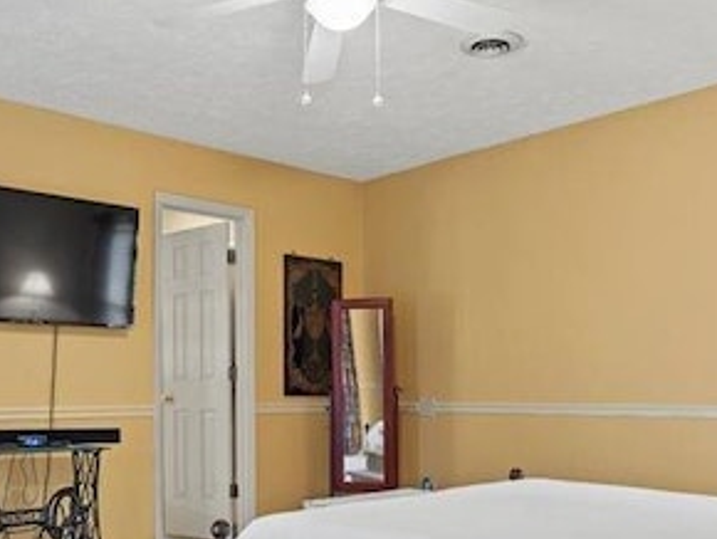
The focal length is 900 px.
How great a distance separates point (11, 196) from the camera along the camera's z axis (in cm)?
448

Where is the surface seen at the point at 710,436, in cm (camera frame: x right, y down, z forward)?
(173, 84, 459)

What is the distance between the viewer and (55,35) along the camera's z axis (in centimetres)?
383

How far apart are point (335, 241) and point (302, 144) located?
0.96 meters

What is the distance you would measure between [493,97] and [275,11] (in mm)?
1532

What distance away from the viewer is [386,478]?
5793 mm

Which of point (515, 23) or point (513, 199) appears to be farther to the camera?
point (513, 199)

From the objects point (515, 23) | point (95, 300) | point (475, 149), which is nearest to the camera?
point (515, 23)

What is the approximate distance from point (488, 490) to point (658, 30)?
6.84 feet

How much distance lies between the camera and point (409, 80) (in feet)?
14.8

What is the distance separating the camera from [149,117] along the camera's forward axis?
495 centimetres

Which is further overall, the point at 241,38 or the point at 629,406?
the point at 629,406

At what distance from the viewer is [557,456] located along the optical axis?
17.1ft

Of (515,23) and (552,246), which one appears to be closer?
(515,23)

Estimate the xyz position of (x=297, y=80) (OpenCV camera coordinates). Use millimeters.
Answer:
(-306, -903, 4482)

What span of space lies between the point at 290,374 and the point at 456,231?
1413mm

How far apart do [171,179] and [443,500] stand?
3030mm

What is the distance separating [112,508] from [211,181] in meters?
2.06

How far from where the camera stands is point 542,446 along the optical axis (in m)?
5.28

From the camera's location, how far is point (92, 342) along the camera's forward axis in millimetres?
4850

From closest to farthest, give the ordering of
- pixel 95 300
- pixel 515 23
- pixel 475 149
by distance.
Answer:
pixel 515 23, pixel 95 300, pixel 475 149

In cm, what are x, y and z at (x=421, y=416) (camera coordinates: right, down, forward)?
(41, 98, 593)

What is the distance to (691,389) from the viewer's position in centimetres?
468
